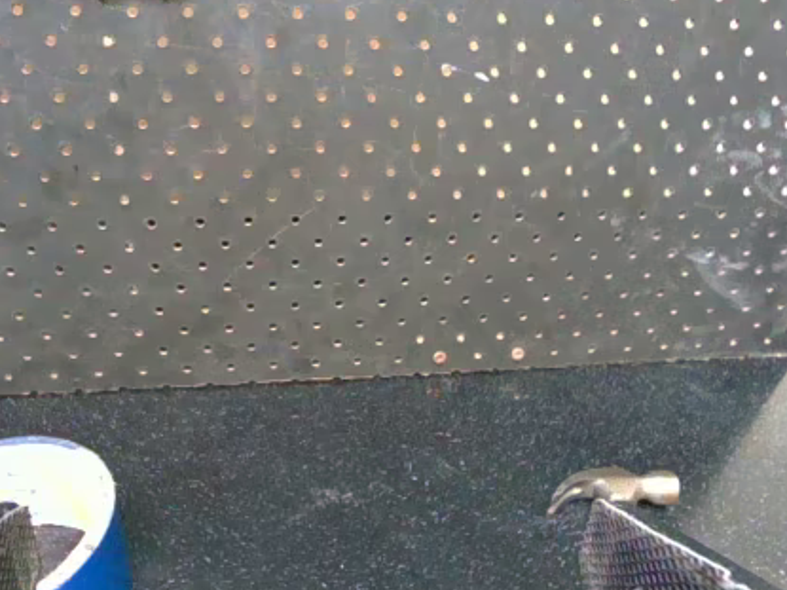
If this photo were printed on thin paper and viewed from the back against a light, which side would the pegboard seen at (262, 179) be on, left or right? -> right
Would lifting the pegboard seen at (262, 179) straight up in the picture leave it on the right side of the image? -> no
